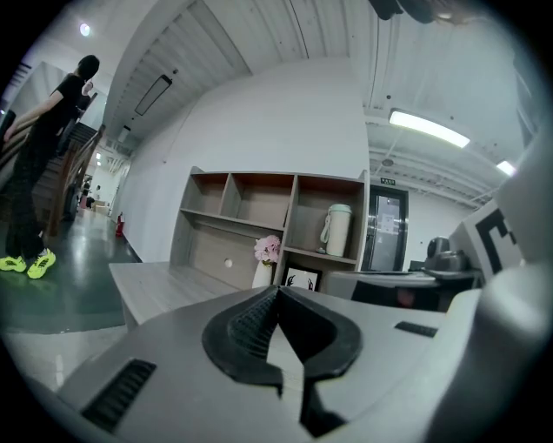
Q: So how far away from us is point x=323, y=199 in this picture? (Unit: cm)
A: 55.7 cm
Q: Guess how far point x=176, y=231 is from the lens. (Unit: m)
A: 0.633 m
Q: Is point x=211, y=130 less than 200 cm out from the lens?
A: yep
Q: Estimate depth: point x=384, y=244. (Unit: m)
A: 2.557 m
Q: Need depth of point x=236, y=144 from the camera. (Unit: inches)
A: 32.3 in
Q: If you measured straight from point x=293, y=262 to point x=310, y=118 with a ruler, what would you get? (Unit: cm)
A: 81.9 cm
